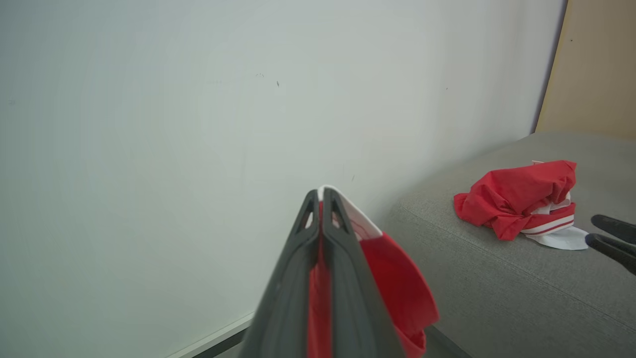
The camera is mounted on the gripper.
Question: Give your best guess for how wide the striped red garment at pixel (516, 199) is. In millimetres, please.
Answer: 109 millimetres

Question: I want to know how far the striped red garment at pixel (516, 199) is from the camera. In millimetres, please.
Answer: 391 millimetres

